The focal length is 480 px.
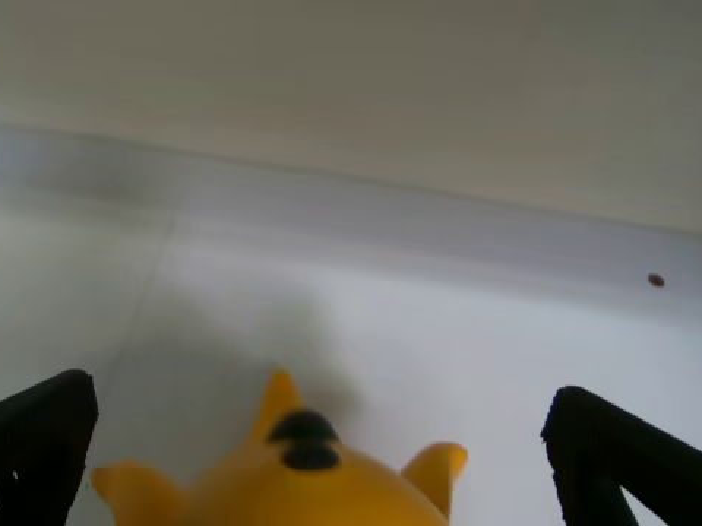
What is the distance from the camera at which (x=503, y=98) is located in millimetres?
219

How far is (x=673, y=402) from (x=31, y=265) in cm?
29.8

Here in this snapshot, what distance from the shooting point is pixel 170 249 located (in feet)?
0.747

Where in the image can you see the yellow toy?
(277,475)

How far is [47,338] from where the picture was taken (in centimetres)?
19.4

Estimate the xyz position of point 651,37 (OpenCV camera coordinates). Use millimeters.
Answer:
(113, -86, 193)

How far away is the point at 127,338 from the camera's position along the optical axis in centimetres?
19.9

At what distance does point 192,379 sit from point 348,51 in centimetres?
15.6

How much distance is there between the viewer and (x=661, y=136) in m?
0.229

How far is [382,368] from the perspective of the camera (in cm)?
20.9

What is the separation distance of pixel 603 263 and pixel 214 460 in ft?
0.696

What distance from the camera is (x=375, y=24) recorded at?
0.196m

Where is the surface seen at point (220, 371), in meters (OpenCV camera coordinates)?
(-0.056, 0.047, 0.197)

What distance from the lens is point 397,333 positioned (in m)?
0.219

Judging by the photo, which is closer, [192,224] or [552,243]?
[192,224]

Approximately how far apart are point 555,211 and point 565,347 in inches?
3.24

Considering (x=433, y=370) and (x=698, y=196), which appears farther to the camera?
(x=698, y=196)

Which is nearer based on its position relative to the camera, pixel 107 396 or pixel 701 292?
pixel 107 396
